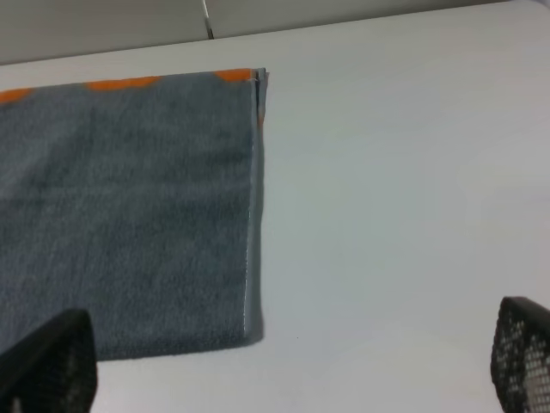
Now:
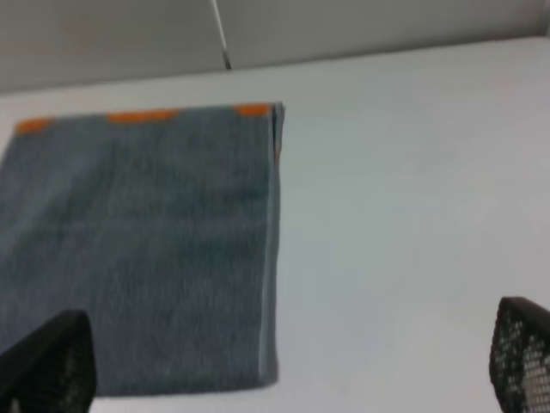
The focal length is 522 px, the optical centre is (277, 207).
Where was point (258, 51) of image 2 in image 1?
[239, 16]
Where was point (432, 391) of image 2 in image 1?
[421, 342]
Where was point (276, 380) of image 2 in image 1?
[261, 337]
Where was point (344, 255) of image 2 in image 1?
[329, 214]
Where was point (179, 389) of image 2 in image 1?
[162, 348]
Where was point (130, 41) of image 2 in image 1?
[108, 8]
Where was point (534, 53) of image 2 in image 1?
[520, 13]
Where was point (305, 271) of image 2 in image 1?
[290, 230]
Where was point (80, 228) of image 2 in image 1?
[59, 195]
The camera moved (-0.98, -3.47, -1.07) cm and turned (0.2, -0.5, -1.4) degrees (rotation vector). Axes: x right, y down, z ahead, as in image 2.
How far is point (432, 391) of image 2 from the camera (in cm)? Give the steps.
Match in image 1: (421, 342)
Lens distortion: small
Corrected for the turn = (421, 342) rotated by (-0.2, 0.5, 1.4) degrees = (423, 348)
Shift in y = 348 - 391 = -43 px
Pixels from centre = 348 - 207 = 141 px
Depth = (focal length · move down - pixels from centre · move ahead) / shift = (522 · (-3.47) - 141 · (-1.07)) / (-43) = (-1811.34 - (-150.87)) / (-43) = -1660.47 / (-43) = 38.6 cm
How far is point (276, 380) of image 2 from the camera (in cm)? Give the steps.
Match in image 1: (261, 337)
Lens distortion: small
Corrected for the turn = (261, 337) rotated by (-0.2, 0.5, 1.4) degrees = (262, 339)
Shift in y = 339 - 380 = -41 px
Pixels from centre = 339 - 207 = 132 px
Depth = (focal length · move down - pixels from centre · move ahead) / shift = (522 · (-3.47) - 132 · (-1.07)) / (-41) = (-1811.34 - (-141.24)) / (-41) = -1670.1 / (-41) = 40.7 cm
